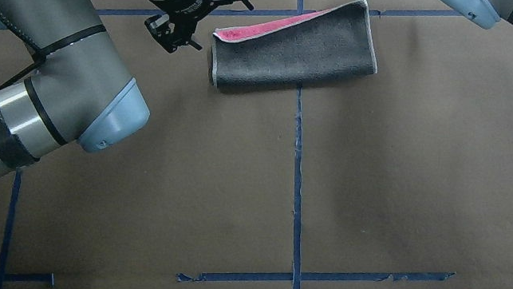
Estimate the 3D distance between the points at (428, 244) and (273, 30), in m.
0.387
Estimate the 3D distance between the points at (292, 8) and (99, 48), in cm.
40.4
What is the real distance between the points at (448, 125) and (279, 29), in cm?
29.6
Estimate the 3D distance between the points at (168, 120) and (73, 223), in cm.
19.1
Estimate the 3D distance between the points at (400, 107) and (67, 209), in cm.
50.2
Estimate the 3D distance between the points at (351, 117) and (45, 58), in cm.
44.5
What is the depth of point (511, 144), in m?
0.825
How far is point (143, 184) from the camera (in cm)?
79.7
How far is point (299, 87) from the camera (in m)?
0.853
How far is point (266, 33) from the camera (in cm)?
86.6
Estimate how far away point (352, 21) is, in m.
0.887
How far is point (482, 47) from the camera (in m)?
0.882
